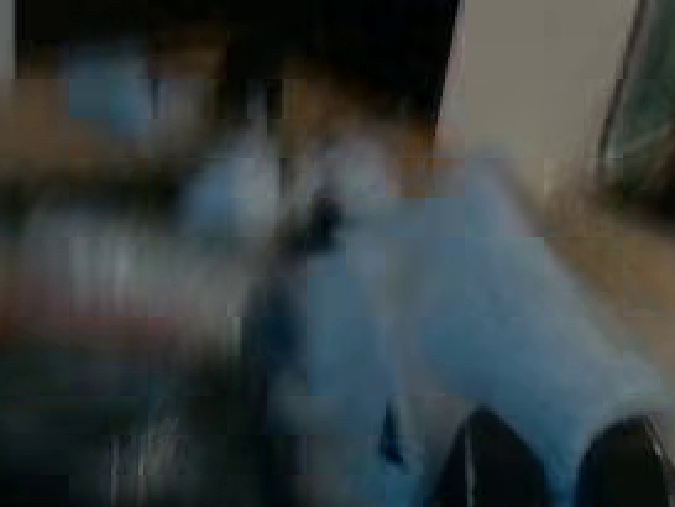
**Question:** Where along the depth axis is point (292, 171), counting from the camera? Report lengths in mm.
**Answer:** 571 millimeters

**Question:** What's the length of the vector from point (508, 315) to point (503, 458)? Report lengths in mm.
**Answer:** 25 millimeters

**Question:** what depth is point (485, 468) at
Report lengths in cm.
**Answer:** 8 centimeters

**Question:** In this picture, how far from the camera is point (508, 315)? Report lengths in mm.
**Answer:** 108 millimeters

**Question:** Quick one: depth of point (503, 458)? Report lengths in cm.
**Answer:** 9 centimeters

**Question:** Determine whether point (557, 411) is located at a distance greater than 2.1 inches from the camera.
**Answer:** yes

